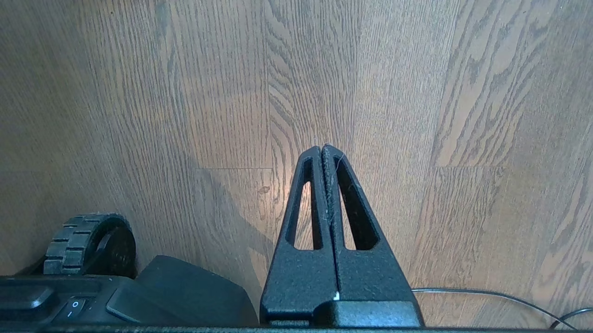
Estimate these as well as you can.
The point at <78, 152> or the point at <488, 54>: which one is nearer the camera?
the point at <488, 54>
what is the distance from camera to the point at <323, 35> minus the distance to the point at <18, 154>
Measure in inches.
about -3.1 in
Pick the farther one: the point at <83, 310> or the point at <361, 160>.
the point at <361, 160>
